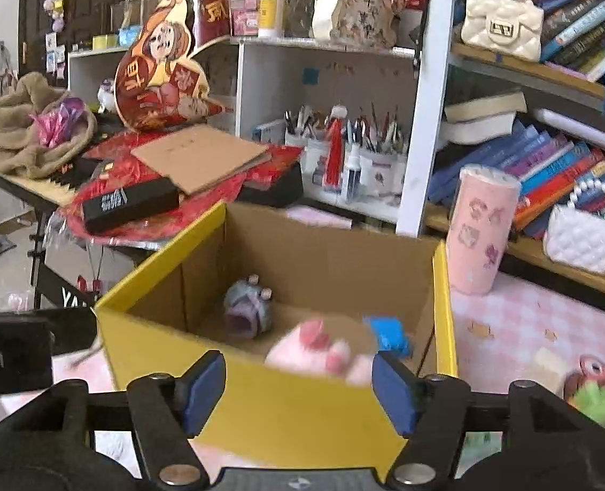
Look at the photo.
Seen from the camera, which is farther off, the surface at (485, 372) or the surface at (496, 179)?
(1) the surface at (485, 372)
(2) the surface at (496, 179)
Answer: (2) the surface at (496, 179)
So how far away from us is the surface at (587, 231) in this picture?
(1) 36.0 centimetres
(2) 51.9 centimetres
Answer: (2) 51.9 centimetres
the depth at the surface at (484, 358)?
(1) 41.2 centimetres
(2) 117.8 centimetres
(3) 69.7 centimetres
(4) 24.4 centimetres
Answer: (1) 41.2 centimetres
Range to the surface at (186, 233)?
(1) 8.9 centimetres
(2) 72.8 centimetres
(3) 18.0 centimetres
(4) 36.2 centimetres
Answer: (4) 36.2 centimetres
